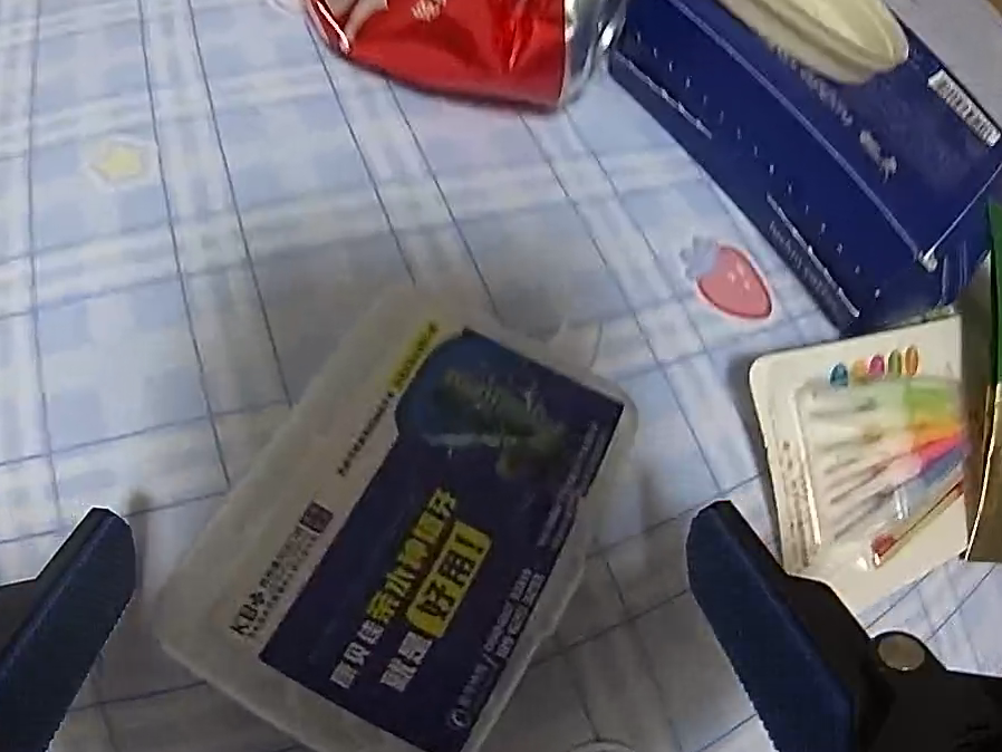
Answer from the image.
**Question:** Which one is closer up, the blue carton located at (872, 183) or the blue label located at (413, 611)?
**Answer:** blue label

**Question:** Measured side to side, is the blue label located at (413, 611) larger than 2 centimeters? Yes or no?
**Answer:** yes

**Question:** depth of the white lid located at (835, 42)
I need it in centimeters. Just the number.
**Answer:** 16.4

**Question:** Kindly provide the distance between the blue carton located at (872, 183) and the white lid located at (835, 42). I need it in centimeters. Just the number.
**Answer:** 5.1

